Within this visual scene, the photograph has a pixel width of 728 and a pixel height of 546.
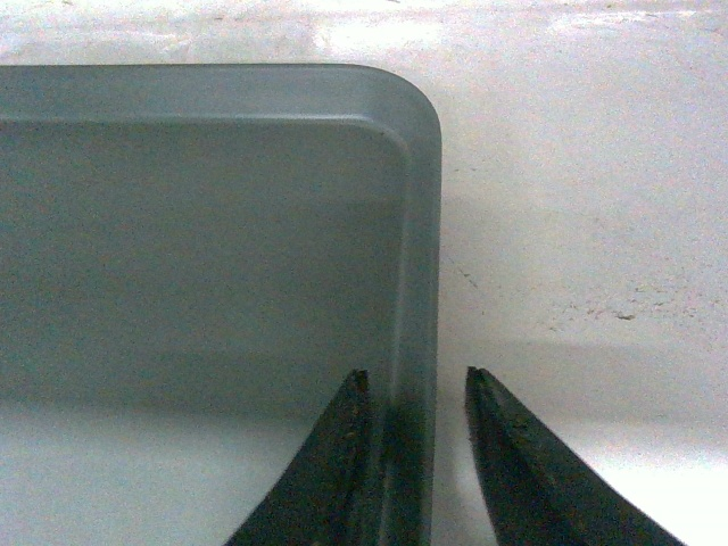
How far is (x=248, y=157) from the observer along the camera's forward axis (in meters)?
0.152

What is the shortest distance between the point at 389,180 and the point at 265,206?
0.039m

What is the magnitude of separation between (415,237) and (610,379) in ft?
0.194

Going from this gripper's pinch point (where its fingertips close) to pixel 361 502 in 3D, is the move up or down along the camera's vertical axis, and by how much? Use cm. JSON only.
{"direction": "down", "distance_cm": 1.9}

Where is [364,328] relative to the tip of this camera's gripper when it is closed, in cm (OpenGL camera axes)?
(-1.1, 1.1, -1.2)

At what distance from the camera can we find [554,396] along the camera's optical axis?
4.15 inches

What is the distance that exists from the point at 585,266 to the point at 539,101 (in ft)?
0.243

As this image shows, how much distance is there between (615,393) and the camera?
0.103 m

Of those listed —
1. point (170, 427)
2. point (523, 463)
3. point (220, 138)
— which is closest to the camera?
point (523, 463)

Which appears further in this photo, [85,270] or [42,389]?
[85,270]

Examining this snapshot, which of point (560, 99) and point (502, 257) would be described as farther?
point (560, 99)

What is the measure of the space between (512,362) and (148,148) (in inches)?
5.56

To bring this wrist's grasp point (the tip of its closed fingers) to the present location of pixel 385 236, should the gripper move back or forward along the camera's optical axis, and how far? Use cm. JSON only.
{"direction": "forward", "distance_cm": 2.9}

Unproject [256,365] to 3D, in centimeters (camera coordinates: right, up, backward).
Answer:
(-2.8, -2.0, -10.9)

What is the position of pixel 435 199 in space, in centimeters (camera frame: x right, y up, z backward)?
(1.7, 2.2, -12.4)

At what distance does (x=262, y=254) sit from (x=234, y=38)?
0.127 m

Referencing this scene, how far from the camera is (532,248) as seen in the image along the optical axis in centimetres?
12.7

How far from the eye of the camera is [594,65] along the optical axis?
17.1 cm

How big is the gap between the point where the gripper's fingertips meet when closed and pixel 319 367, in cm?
2.3

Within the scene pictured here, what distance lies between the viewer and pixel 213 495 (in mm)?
100

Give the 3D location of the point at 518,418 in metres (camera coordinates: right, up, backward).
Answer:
(0.026, -0.024, -0.080)

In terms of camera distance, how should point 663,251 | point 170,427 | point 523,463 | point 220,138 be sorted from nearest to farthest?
1. point 523,463
2. point 170,427
3. point 663,251
4. point 220,138

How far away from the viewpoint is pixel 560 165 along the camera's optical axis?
0.478ft

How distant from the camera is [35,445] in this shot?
0.103 metres

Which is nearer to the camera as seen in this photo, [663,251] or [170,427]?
[170,427]

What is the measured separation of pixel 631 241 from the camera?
129mm

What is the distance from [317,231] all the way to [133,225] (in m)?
0.059
